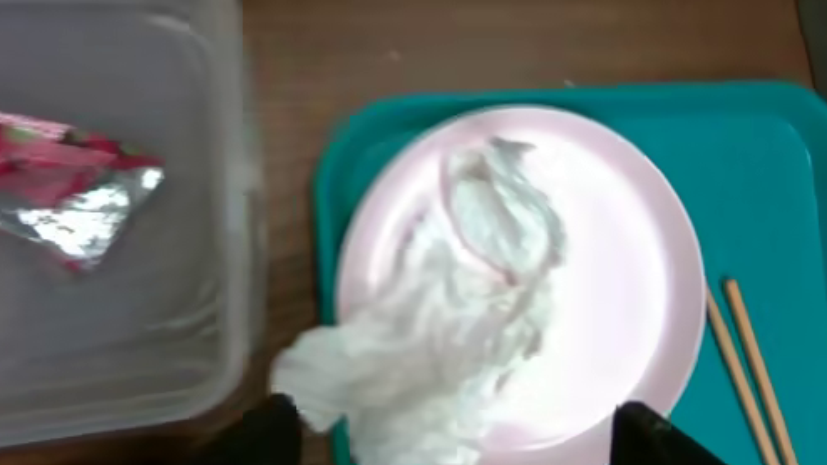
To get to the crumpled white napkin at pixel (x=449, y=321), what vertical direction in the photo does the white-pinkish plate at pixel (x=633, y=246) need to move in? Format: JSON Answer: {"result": "down"}
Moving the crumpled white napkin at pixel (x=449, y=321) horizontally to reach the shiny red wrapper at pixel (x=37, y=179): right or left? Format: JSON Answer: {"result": "left"}
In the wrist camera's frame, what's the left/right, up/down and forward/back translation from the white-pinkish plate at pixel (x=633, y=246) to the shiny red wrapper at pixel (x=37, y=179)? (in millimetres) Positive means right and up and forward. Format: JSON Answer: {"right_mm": -272, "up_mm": 30, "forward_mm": -63}
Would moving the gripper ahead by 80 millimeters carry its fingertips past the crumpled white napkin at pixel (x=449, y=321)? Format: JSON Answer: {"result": false}
